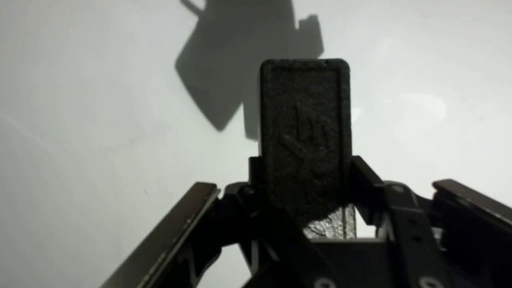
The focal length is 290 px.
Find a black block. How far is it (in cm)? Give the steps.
Position in the image: (306, 120)
Edges: (304, 59), (306, 225)
Size in pixels = sqrt((306 - 304)^2 + (225 - 59)^2) = 166 px
Actual size ≈ 9.2 cm
Depth = focal length * actual size / size in pixels = 290 * 9.2 / 166 = 16.1 cm
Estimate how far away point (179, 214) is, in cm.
10.5
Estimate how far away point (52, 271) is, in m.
0.292
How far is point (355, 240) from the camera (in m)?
0.098
